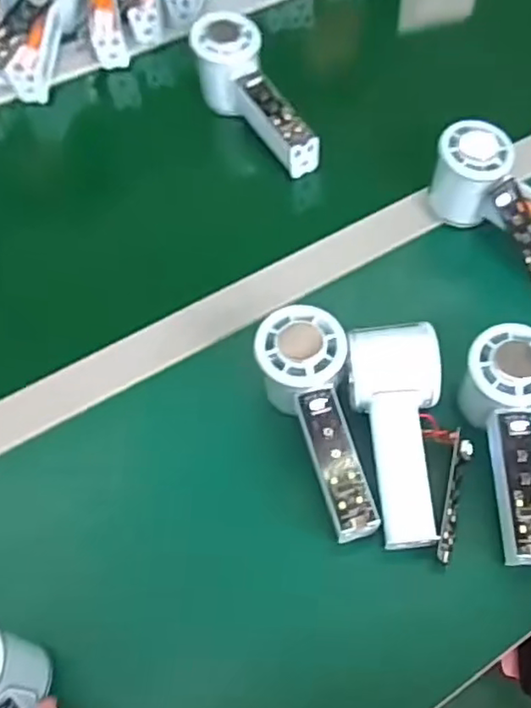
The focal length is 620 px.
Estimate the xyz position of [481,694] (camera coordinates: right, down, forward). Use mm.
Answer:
(367, 583, 915)

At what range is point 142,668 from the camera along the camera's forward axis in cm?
37.1

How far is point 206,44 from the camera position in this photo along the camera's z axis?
60.3cm

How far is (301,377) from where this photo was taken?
1.306 feet

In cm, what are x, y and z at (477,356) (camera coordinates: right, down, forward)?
(13.9, 0.5, 38.8)

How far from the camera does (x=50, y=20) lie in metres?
0.672

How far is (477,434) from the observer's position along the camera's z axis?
40.6 centimetres

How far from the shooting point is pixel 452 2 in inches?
36.93

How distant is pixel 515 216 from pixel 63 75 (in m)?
0.440

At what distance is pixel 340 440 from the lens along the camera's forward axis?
0.386 meters

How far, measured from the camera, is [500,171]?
48.2cm

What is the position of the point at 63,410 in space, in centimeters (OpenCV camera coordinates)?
(-13.7, 4.7, 46.4)

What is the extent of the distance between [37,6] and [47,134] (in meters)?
0.102

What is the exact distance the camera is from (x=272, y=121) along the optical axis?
1.890ft

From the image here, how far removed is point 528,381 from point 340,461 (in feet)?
0.432
